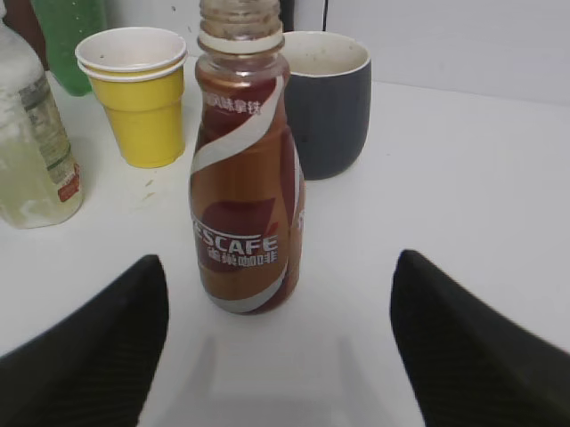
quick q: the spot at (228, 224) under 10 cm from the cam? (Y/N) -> N.
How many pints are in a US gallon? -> Eight pints
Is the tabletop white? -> Yes, the tabletop is white.
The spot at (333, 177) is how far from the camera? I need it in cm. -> The distance from the camera to the spot at (333, 177) is 33 cm.
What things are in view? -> A brown Nescafe bottle, a clear bottle with pale contents, a yellow cup, a dark cup, part of a green object and two dark gripper fingers are on or above a white surface.
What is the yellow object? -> It is a yellow cup with a pale rim.
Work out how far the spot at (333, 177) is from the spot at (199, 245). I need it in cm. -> The segment joining the spot at (333, 177) and the spot at (199, 245) has a length of 14 cm.
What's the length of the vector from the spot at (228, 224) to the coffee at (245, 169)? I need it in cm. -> The spot at (228, 224) and the coffee at (245, 169) sit about 3 cm from each other.
